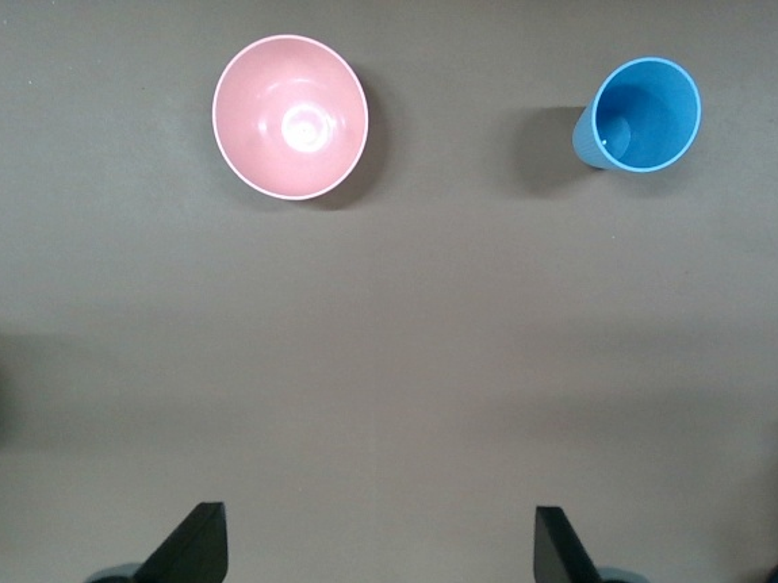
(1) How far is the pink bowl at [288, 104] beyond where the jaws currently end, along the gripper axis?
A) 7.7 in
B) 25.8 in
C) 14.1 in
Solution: C)
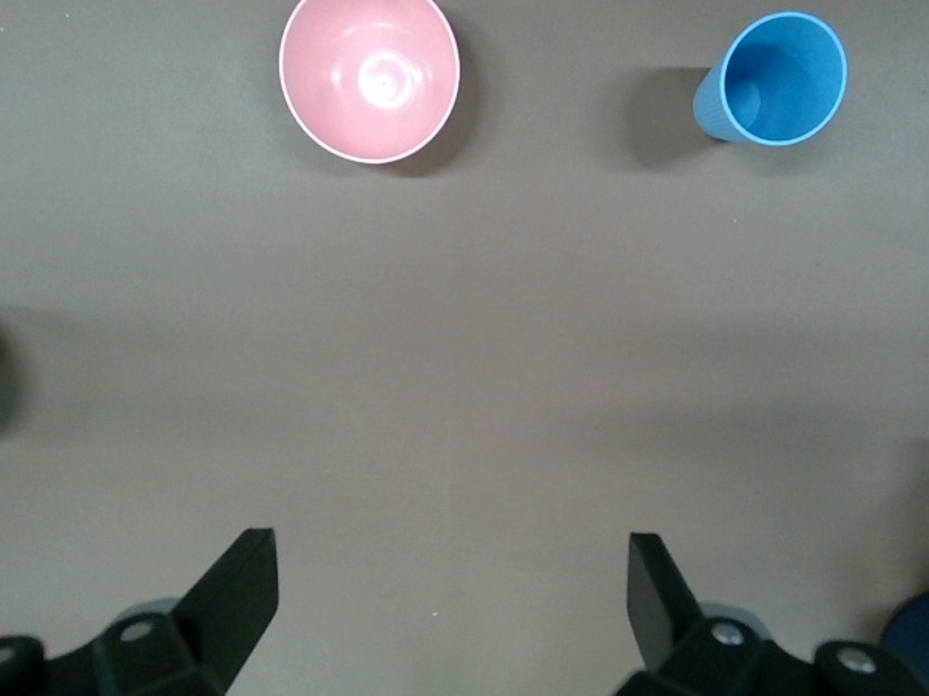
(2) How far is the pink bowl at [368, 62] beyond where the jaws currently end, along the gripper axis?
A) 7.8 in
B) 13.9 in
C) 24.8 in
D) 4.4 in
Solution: B)
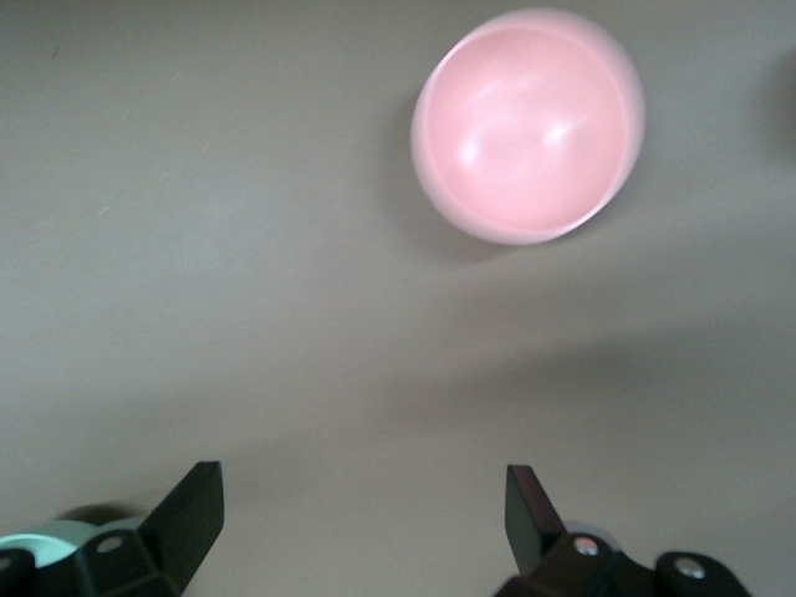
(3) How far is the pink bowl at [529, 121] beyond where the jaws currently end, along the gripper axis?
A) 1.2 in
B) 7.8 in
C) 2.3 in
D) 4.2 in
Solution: B)
